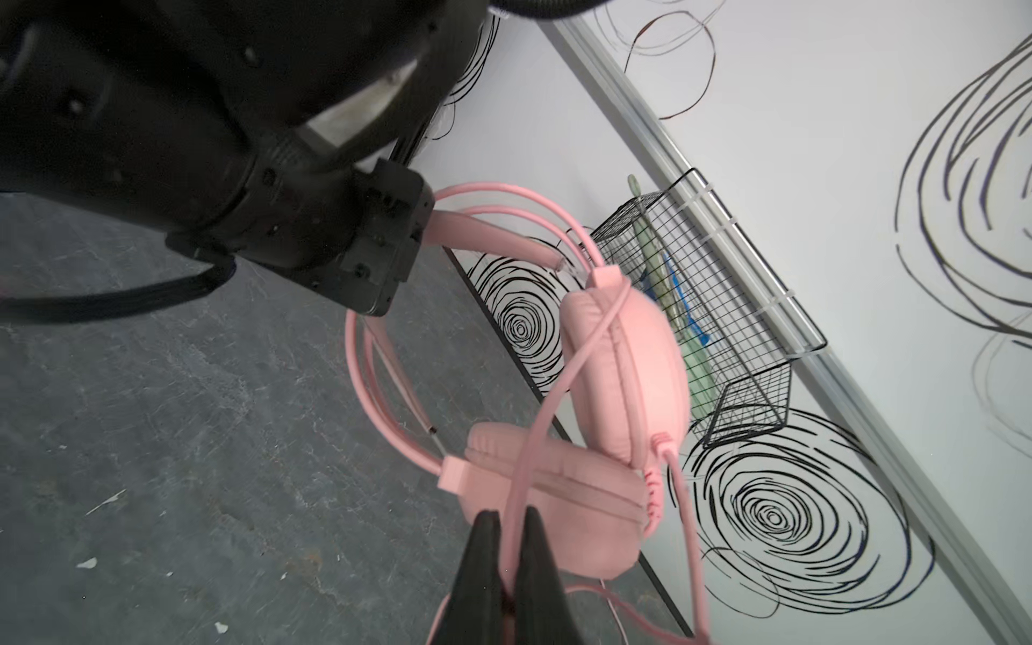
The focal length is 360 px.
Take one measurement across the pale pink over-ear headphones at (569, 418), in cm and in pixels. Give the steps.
Actual size ≈ 13.9 cm
Endpoints: (461, 506), (673, 336)
Apparent size = √((673 − 461)² + (506 − 336)²) = 272 px
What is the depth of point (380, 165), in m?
0.17
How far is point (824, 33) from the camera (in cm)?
39.2
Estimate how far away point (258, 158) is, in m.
0.11
